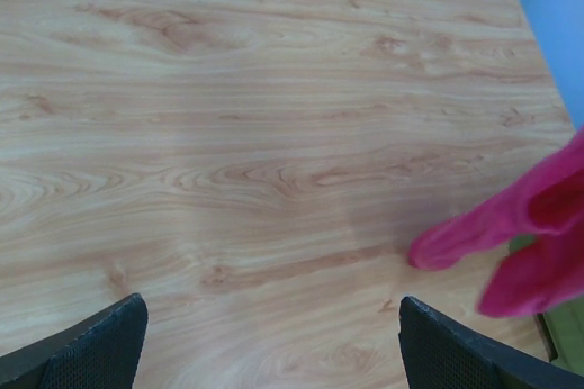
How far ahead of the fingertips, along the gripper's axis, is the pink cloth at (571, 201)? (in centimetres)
14.2 cm.

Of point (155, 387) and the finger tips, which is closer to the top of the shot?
The finger tips.

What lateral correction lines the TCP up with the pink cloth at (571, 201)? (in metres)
Right by 0.206 m.

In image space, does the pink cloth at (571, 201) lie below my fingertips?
No.

